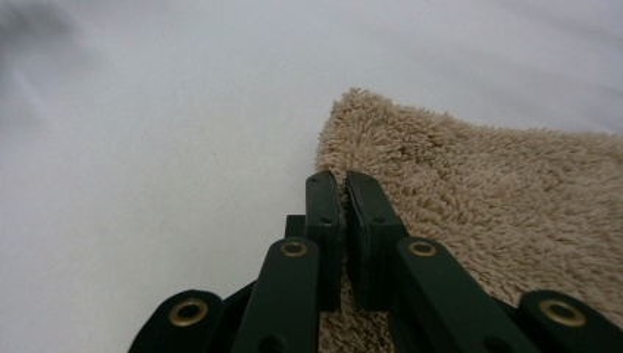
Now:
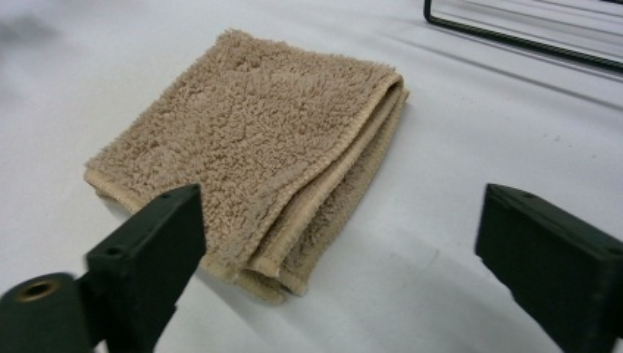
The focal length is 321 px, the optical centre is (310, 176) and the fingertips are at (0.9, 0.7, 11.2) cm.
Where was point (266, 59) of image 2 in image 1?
[440, 151]
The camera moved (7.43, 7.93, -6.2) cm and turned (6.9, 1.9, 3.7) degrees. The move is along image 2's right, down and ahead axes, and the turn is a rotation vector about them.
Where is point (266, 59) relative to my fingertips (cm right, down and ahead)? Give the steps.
Same point in image 1: (440, 151)
Lens distortion: small
Without the rotation = (440, 151) rotated by (-6.9, -1.9, -3.7) degrees = (427, 182)
Parallax in x = 427 - 266 = 161 px
Pixels from centre = 427 - 310 = 117 px
Depth = (focal length * move right - pixels from centre * move ahead) / parallax = (321 * 7.43 - 117 * (-6.2)) / 161 = (2385.03 - (-725.4)) / 161 = 3110.43 / 161 = 19.3 cm
Right of the camera = (x - centre x) * depth / focal length = (266 - 310) * 19.3 / 321 = -2.6 cm
Down from the camera = (y - centre y) * depth / focal length = (59 - 176) * 19.3 / 321 = -7.0 cm
Offset = (right, down, depth) - fingertips = (-2.6, -7.0, 19.3) - (0.9, 0.7, 11.2) = (-3.5, -7.7, 8.1) cm
Between the fingers? no
